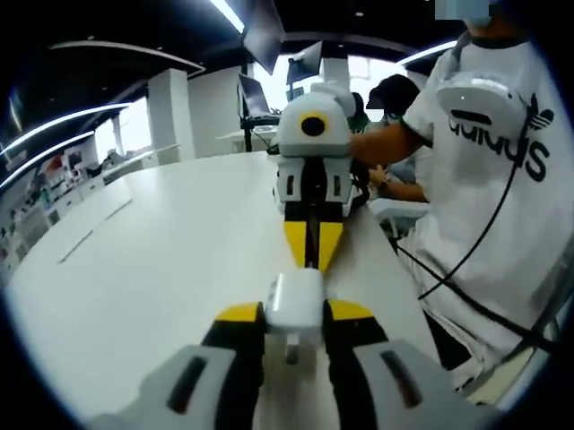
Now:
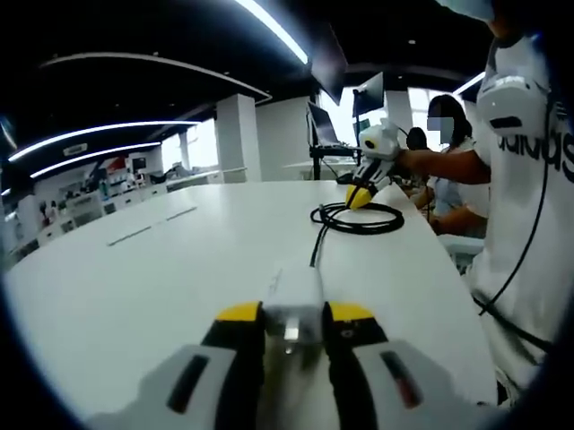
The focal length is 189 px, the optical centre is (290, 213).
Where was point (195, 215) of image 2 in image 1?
[134, 207]
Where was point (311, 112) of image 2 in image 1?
[242, 83]
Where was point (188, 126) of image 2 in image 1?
[120, 109]
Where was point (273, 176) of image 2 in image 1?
[206, 151]
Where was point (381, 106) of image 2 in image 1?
[317, 73]
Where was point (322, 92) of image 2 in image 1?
[255, 62]
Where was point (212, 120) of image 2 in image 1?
[144, 99]
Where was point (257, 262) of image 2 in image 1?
[196, 251]
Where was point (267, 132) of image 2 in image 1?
[199, 104]
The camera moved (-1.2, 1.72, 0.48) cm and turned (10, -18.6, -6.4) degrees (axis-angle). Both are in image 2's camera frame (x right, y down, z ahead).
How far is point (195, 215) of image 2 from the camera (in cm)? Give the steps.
Same point in image 1: (134, 207)
Lens distortion: too large to triangulate
Depth ≈ 44.5 cm
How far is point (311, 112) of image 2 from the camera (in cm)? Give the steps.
Same point in image 1: (242, 83)
Lens distortion: too large to triangulate
Depth ≈ 80.8 cm
